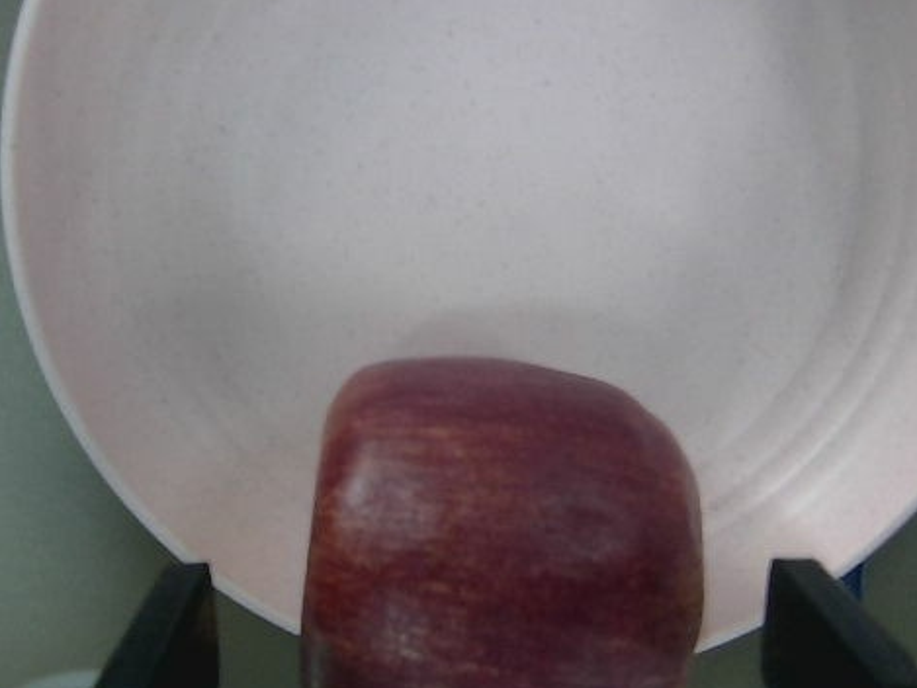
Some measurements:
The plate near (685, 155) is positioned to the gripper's right.
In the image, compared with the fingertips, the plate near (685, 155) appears higher.
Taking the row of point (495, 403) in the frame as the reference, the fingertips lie below it.
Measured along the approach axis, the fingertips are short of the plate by 1.9in.
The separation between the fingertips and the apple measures 0.9in.
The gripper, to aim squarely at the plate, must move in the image up.
